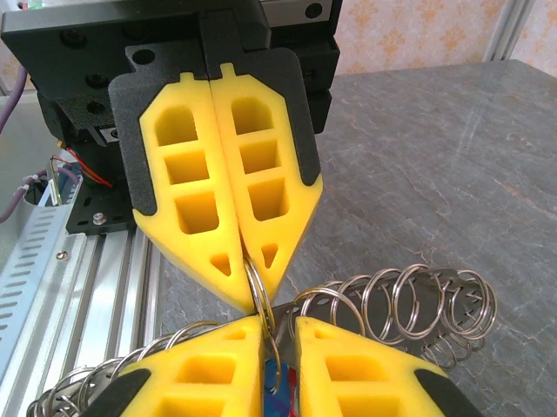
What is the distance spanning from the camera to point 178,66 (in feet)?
0.309

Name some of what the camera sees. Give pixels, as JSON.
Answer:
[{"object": "keyring", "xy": [424, 306]}, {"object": "thin silver split ring", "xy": [255, 291]}]

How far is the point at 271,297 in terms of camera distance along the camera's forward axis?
0.093m

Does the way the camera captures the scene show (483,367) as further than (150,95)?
Yes

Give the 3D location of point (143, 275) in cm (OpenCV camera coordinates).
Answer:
(-12.9, 6.5, 31.5)

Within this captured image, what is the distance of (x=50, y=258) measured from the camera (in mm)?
328

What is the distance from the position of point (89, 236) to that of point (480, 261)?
1.276 ft

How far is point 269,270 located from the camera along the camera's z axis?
9.3 cm

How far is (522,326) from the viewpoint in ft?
0.881

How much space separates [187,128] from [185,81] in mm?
13

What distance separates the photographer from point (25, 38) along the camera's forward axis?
9.0 cm

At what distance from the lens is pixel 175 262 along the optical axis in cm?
9.7

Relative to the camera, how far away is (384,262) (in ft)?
1.046

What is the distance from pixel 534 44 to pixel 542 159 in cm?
40.2

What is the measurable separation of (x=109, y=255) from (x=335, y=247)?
0.222 meters

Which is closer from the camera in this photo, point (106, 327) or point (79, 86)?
point (79, 86)

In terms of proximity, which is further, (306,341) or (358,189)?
(358,189)

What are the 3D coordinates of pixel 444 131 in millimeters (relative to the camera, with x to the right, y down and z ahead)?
(238, -109, 495)
